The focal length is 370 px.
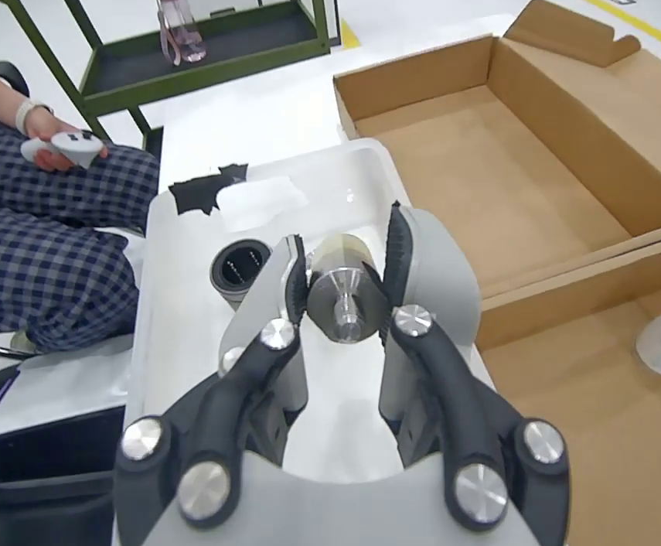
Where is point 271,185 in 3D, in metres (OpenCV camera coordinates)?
(-0.053, -0.074, 0.314)

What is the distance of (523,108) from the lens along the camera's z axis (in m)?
0.40

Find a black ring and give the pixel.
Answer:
(239, 266)

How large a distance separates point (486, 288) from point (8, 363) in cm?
86.5

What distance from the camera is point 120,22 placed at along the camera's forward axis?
239.7cm

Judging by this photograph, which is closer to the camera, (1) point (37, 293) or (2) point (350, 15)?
(1) point (37, 293)

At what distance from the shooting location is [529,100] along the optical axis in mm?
389

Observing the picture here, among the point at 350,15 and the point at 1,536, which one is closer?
the point at 1,536

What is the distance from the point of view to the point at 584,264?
23.8 centimetres

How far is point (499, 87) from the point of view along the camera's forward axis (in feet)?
1.43

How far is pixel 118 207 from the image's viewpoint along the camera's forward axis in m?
0.66

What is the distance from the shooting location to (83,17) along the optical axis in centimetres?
100.7

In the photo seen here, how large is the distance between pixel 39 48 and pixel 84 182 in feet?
1.40

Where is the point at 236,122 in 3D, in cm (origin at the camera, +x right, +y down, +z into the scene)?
(-14.0, -21.3, 51.8)

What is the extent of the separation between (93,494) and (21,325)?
10.78 inches

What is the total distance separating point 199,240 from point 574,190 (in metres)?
0.37

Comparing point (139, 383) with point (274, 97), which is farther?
point (274, 97)

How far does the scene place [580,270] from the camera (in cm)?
23.6

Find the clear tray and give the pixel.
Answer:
(373, 168)
